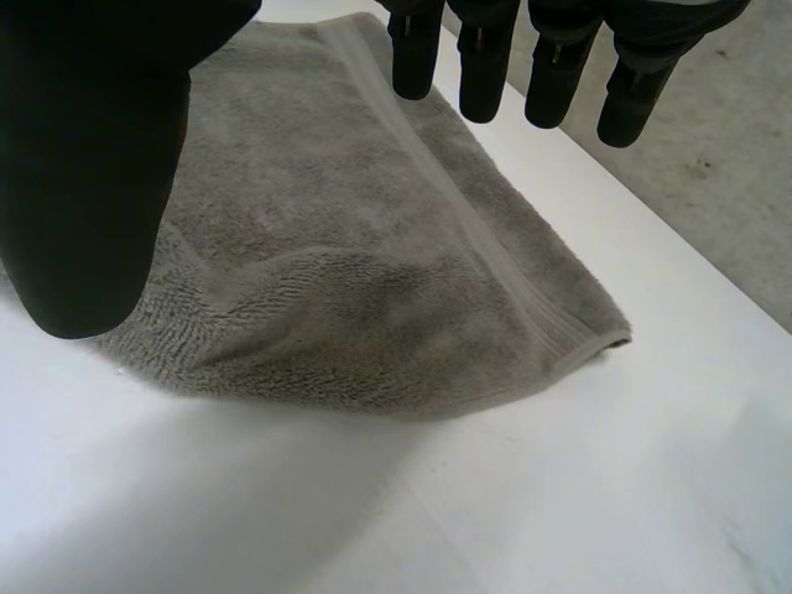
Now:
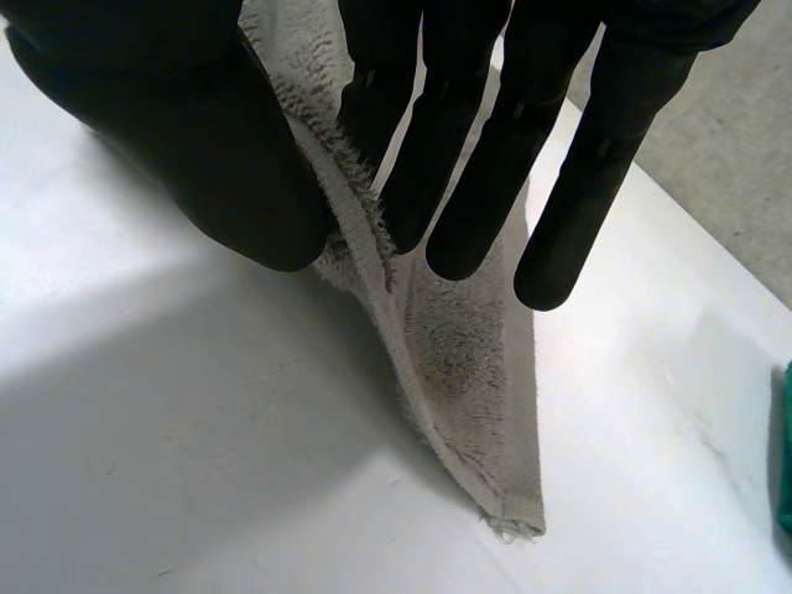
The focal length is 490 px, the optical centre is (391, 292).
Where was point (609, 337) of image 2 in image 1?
[641, 442]
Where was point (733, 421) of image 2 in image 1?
[765, 522]
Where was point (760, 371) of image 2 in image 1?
out of view
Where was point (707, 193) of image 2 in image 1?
[761, 270]
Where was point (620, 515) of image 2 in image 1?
out of view
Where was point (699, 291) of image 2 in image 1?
[744, 380]
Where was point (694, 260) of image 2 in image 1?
[742, 345]
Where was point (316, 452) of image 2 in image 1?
[396, 560]
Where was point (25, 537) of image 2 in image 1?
out of view
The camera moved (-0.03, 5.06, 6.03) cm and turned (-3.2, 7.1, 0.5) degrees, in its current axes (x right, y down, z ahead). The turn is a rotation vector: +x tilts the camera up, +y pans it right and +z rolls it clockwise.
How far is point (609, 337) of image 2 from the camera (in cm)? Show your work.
Match in image 1: (641, 442)
Lens distortion: small
With the camera's turn undone = (641, 442) rotated by (3.2, -7.1, -0.5) degrees = (567, 404)
Parallax in y = 404 - 337 = 67 px
Pixels from centre = 404 - 292 = 112 px
Depth = (focal length × move down - pixels from centre × move ahead) / parallax = (490 × 5.06 - 112 × 6.03) / 67 = (2479.4 - 675.36) / 67 = 1804.04 / 67 = 26.9 cm
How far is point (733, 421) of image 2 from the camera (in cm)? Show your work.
Match in image 1: (765, 522)
Lens distortion: small
With the camera's turn undone = (765, 522) rotated by (3.2, -7.1, -0.5) degrees = (671, 470)
Parallax in x = 671 - 733 = -62 px
Pixels from centre = 671 - 391 = 280 px
Depth = (focal length × move right - pixels from centre × move ahead) / parallax = (490 × (-0.03) - 280 × 6.03) / (-62) = (-14.7 - 1688.4) / (-62) = -1703.1 / (-62) = 27.5 cm
